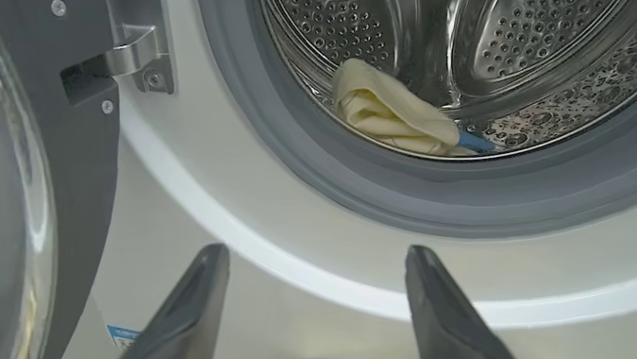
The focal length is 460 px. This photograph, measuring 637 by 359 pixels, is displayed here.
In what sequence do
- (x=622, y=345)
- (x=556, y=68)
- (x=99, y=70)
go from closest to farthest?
(x=99, y=70)
(x=622, y=345)
(x=556, y=68)

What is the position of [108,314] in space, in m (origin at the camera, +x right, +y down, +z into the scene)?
(-0.203, 0.131, 0.443)

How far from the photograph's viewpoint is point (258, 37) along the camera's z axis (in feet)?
0.92

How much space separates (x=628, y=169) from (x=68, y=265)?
13.40 inches

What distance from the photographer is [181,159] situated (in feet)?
1.08

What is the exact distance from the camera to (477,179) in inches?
13.63

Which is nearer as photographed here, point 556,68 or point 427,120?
point 427,120

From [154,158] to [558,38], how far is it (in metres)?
0.52

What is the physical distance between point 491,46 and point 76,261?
1.786 ft

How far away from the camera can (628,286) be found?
0.33 metres

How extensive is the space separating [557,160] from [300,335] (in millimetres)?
254

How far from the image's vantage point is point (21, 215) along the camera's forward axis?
14.0cm

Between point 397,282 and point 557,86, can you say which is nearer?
point 397,282

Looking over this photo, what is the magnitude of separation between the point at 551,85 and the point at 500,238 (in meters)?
0.36

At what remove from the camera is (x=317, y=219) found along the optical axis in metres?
0.35

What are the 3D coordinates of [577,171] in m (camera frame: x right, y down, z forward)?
(0.176, -0.006, 0.313)

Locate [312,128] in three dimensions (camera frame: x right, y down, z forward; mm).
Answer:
(-4, -35, 320)

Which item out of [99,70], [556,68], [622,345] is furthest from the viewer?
[556,68]

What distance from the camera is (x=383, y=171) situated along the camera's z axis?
341 mm

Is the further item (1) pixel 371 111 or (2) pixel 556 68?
(2) pixel 556 68

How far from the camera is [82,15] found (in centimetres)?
22.0

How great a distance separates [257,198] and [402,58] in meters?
0.36

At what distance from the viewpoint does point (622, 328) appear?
1.111 feet
